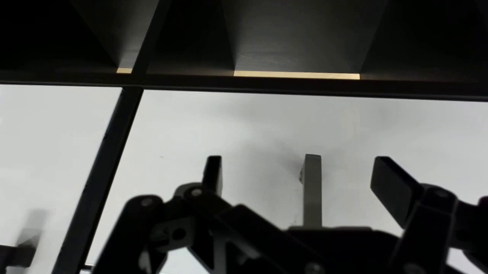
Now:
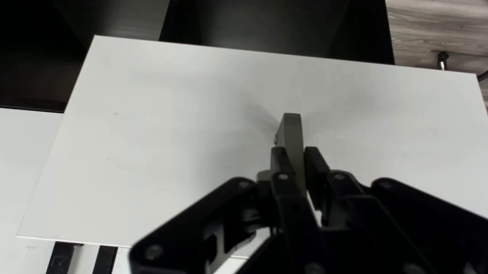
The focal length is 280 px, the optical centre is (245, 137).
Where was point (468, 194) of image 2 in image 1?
out of view
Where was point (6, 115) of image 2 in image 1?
out of view
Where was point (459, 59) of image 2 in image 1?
out of view
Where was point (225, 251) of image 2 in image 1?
on the gripper
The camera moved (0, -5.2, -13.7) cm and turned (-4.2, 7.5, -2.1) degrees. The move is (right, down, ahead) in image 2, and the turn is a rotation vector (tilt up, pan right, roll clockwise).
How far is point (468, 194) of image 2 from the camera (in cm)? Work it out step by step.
Match in image 1: out of view, so can't triangulate
Estimated depth ≈ 19.5 cm
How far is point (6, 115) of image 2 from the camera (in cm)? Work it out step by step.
Match in image 1: out of view, so can't triangulate
Estimated depth ≈ 39.6 cm
